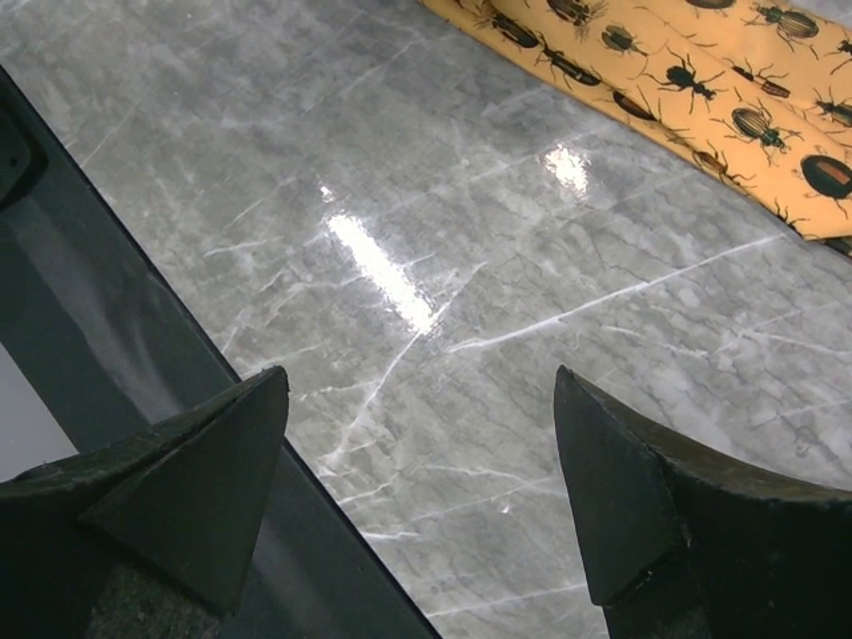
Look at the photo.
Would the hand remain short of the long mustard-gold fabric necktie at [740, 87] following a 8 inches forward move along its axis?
No.
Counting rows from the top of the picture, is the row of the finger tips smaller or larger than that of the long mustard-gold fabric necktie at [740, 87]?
Larger.
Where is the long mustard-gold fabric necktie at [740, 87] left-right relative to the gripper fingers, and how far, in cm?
right 13.4
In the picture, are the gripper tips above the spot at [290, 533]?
Yes.
